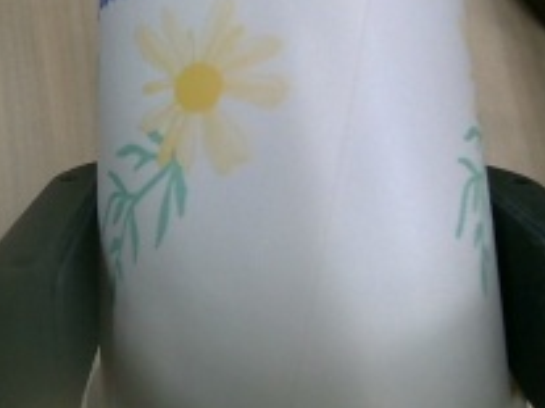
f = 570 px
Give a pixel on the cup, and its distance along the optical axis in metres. (285, 180), 0.055 meters
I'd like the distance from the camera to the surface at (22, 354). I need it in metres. Estimated at 0.063 meters.
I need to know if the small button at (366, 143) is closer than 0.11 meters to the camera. This image doesn't seem to have a small button in it.
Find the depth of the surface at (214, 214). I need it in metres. The camera is 0.057 meters from the surface at (214, 214).
